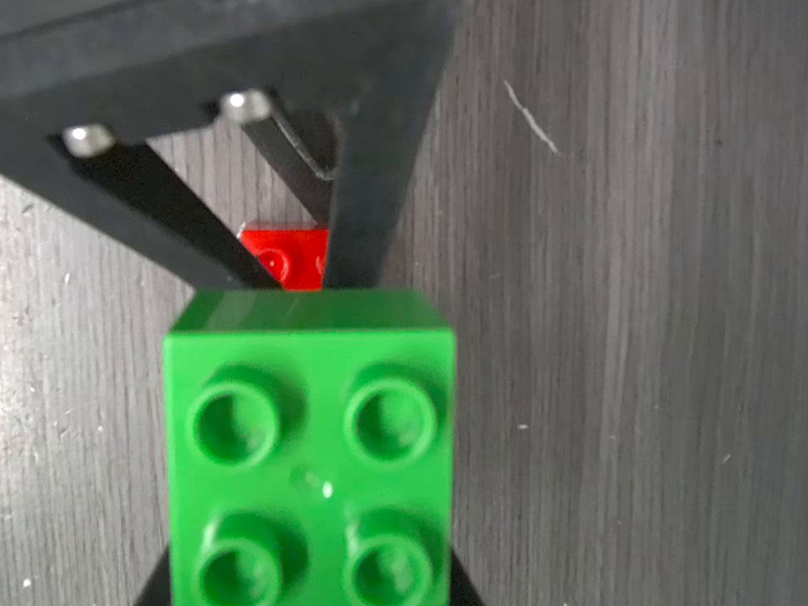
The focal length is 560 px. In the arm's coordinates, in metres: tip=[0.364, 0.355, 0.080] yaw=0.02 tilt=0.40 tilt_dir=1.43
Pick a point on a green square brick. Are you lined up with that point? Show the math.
Green square brick: at (311, 384)
Going straight down, the gripper lands at: (331, 542)
Gap right in the image ≈ -0.005 m
Gap up in the image ≈ 0.037 m
Image right, in the arm's axes = (cos(yaw), sin(yaw)) = (cos(0.02), sin(0.02)) = (1.000, 0.020)
Image up, in the arm's axes = (-sin(yaw), cos(yaw)) = (-0.020, 1.000)
Move = gap right × image right + gap up × image up = -0.005 × (1.000, 0.020) + 0.037 × (-0.020, 1.000) = (-0.006, 0.037) m
Target = tip + move = (0.364, 0.355) + (-0.006, 0.037) = (0.358, 0.392) m
Distance to move = √((-0.006)² + 0.037²) = 0.037 m
Lined up (within 0.02 m)? 0.037 ≥ 0.02, so no
